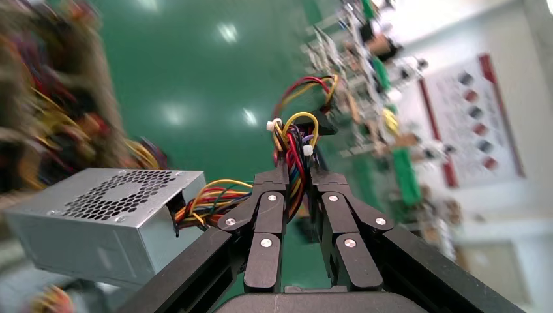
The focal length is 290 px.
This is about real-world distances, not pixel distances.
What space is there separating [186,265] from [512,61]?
447.7 cm

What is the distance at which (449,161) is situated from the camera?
12.242 feet

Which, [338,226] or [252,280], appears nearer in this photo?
[252,280]

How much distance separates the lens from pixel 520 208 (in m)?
3.449

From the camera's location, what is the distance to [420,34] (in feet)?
12.134

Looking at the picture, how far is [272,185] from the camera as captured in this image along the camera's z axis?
0.414 feet

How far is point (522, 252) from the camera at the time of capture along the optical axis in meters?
3.466

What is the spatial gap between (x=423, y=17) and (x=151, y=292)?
4.478m

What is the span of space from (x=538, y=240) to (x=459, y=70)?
227.4cm

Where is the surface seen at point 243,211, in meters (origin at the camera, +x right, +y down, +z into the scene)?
(-0.013, 0.020, 0.107)

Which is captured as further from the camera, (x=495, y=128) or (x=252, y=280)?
(x=495, y=128)

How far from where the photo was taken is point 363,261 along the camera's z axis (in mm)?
81

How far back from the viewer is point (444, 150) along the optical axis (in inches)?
147.25

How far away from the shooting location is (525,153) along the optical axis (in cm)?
338.0

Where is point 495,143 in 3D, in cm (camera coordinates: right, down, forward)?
(270.6, -19.7, 350.3)

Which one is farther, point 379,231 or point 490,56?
point 490,56

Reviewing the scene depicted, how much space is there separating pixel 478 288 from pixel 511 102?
4.379 m

